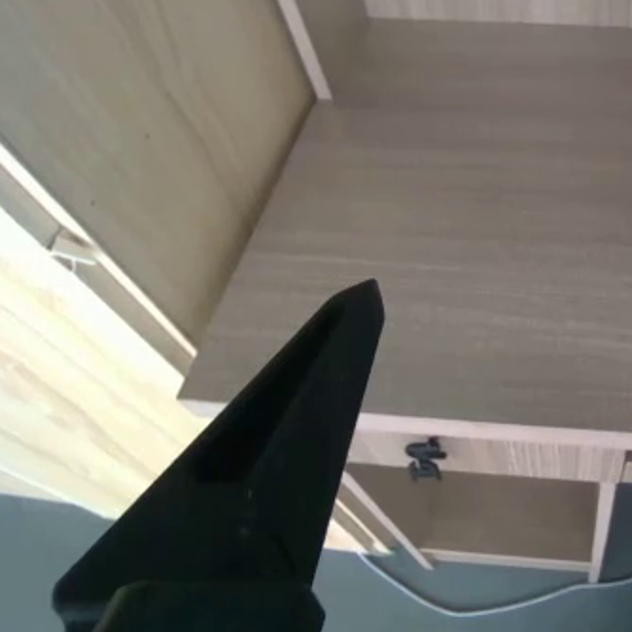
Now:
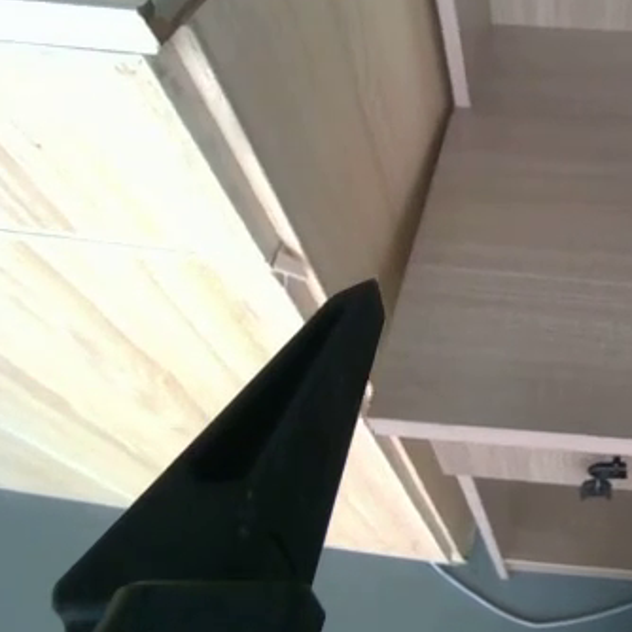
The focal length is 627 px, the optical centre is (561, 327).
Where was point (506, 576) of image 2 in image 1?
[429, 565]
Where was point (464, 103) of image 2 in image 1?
[325, 95]
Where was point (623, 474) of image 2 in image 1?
[443, 454]
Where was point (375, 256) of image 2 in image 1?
[209, 244]
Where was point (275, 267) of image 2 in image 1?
[55, 252]
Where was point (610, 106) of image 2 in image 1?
[470, 96]
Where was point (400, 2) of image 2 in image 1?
out of view
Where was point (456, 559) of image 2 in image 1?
[380, 549]
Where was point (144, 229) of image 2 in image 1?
out of view
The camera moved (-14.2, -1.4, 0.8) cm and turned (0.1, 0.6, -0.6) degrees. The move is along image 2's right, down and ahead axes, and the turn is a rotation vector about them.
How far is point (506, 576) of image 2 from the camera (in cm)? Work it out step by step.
Same point in image 1: (429, 565)
Lens distortion: small
Corrected for the turn = (429, 565) rotated by (-0.1, -0.6, 0.6) degrees = (420, 565)
Parallax in x = 420 - 506 = -86 px
Pixels from centre = 420 - 561 = -141 px
Depth = (focal length * move right - pixels from centre * move ahead) / parallax = (627 * (-14.2) - (-141) * 0.8) / (-86) = (-8903.4 - (-112.8)) / (-86) = -8790.6 / (-86) = 102.2 cm
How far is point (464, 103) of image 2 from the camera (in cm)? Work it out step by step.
Same point in image 1: (325, 95)
Lens distortion: small
Corrected for the turn = (325, 95) rotated by (-0.1, -0.6, 0.6) degrees = (320, 93)
Parallax in x = 320 - 464 = -144 px
Pixels from centre = 320 - 561 = -241 px
Depth = (focal length * move right - pixels from centre * move ahead) / parallax = (627 * (-14.2) - (-241) * 0.8) / (-144) = (-8903.4 - (-192.8)) / (-144) = -8710.6 / (-144) = 60.5 cm
